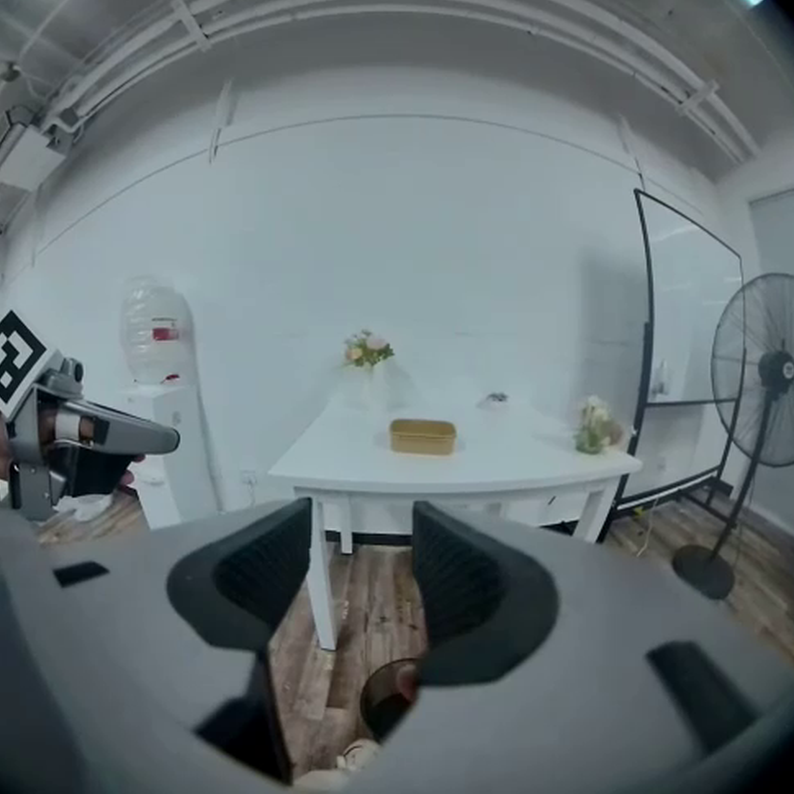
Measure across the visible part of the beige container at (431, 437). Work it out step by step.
Real size ≈ 15.0 cm
Edge pixels: (392, 437), (455, 437)
Size in pixels = 455 - 392 = 63 px
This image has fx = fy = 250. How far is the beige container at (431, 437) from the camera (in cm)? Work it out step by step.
Distance from the camera = focal length × real size / size in pixels = 250 × 15.0 / 63 = 59.5 cm
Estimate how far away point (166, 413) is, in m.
0.895
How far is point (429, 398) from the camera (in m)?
1.018
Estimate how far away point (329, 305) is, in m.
1.003
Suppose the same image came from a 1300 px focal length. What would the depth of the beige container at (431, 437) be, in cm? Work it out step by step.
Distance from the camera = focal length × real size / size in pixels = 1300 × 15.0 / 63 = 309.5 cm
